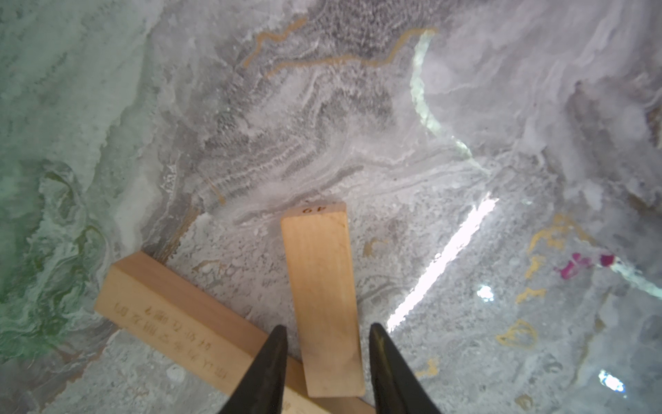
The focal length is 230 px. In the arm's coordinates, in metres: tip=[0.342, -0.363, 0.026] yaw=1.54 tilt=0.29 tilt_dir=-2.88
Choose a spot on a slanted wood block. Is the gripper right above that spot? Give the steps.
Slanted wood block: pixel (319, 286)
Where the gripper would land: (328, 334)
Offset right in the image ≈ -0.004 m
Offset up in the image ≈ 0.022 m
Image right, in the arm's axes = (cos(yaw), sin(yaw)) = (cos(1.54), sin(1.54)) = (0.031, 1.000)
Image up, in the arm's axes = (-sin(yaw), cos(yaw)) = (-1.000, 0.031)
Move = offset right * image right + offset up * image up = -0.004 * (0.031, 1.000) + 0.022 * (-1.000, 0.031) = (-0.022, -0.003) m
New position = tip + move = (0.342, -0.363) + (-0.022, -0.003) = (0.320, -0.366) m
Length of the move = sqrt((-0.022)^2 + (-0.003)^2) = 0.022 m
Lined up (within 0.02 m)? 0.022 >= 0.02, so no
